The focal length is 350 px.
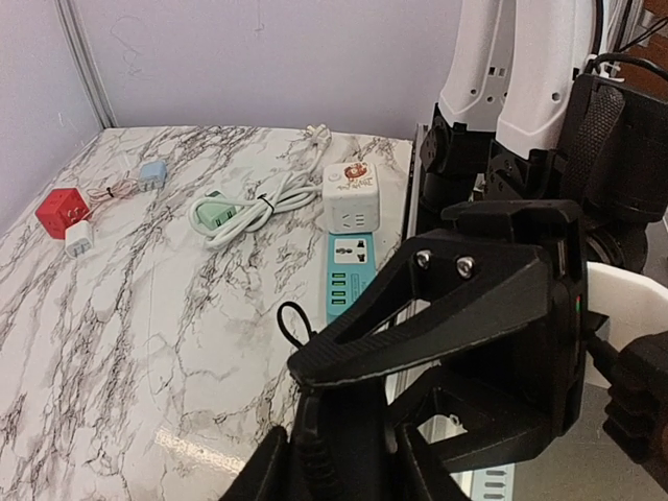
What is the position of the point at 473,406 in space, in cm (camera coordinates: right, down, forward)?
(5.3, 5.9, 12.6)

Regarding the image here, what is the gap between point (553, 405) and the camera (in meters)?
0.107

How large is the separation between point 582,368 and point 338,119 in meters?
0.595

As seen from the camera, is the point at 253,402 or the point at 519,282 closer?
the point at 519,282

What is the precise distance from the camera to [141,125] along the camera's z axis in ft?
2.329

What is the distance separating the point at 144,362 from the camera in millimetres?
320

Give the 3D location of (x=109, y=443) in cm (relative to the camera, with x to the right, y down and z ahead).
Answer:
(-22.6, 18.1, 26.1)

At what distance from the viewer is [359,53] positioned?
0.513 metres

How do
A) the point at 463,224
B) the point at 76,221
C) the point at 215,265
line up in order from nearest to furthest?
the point at 463,224 → the point at 215,265 → the point at 76,221

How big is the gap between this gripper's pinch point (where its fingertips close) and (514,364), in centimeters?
7.2

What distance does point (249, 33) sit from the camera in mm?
515

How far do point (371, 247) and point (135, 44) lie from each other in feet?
2.111

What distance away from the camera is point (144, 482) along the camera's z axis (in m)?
0.241

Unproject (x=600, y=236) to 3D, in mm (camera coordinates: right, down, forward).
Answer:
(127, -10, 140)

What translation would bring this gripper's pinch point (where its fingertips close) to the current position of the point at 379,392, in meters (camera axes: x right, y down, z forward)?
(0.010, -0.013, 0.005)

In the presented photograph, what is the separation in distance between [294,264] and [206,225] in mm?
141

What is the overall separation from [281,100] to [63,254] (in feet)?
1.515

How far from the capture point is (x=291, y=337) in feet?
1.100

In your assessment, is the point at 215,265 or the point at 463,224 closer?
the point at 463,224

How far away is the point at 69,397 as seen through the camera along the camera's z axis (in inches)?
11.30

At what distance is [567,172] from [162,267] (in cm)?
42.2

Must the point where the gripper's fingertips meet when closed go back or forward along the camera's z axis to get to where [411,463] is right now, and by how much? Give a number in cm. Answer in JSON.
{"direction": "back", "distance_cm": 2.2}

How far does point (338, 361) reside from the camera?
0.093 m

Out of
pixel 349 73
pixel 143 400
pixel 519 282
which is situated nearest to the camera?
pixel 519 282

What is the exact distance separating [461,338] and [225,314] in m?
0.309

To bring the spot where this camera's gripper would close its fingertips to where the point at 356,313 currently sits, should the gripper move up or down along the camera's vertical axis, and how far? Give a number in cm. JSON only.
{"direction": "up", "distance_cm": 3.5}

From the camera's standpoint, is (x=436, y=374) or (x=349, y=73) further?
(x=349, y=73)
